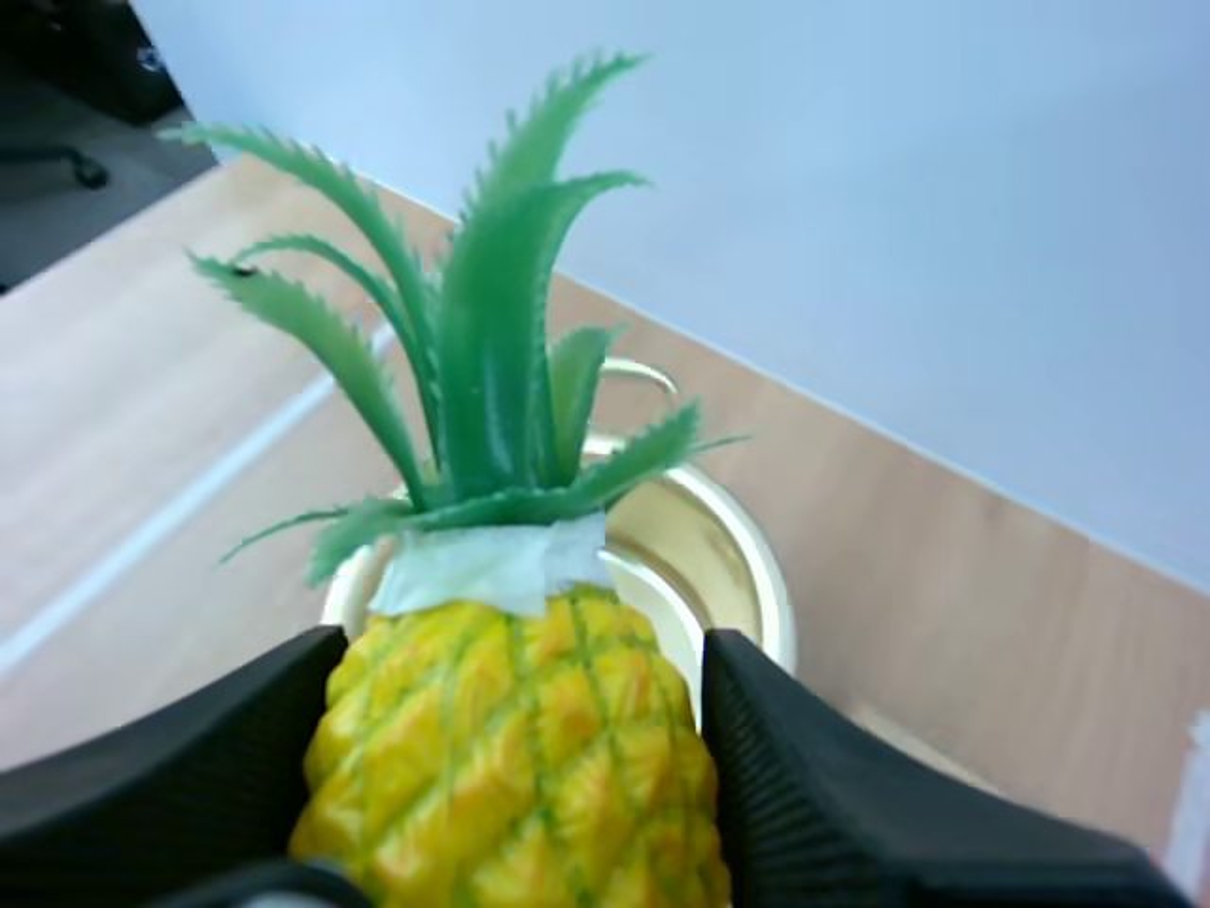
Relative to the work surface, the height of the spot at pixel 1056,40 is 8.0 inches.
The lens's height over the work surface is 12.5 inches.
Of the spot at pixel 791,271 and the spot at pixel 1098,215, the spot at pixel 791,271 is lower.
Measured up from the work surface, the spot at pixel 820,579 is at 0.0 inches.
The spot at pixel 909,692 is 0.0 inches above the work surface.
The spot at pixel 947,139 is 6.4 inches above the work surface.
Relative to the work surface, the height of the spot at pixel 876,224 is 4.6 inches.
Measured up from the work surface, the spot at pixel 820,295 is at 2.7 inches.
